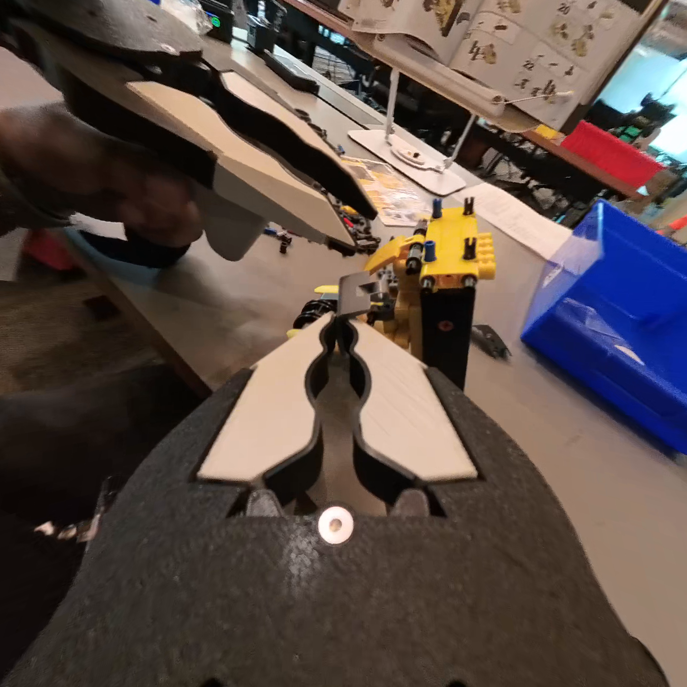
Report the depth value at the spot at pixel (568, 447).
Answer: 24 centimeters.
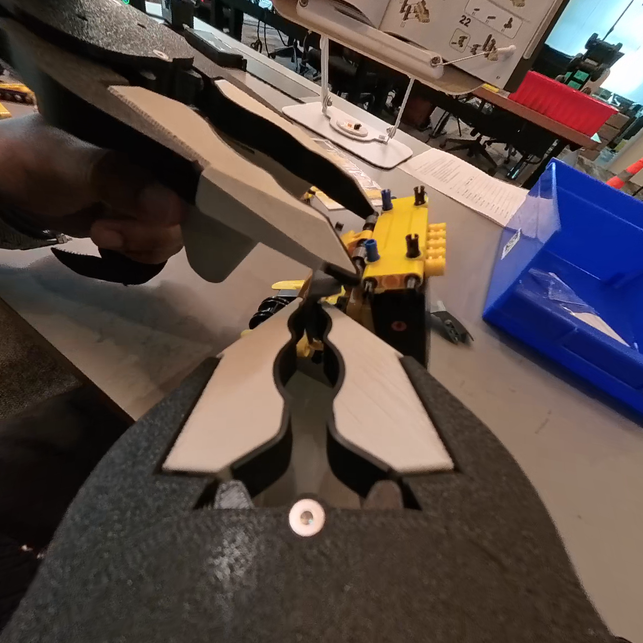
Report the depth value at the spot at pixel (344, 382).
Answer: 9 centimeters.
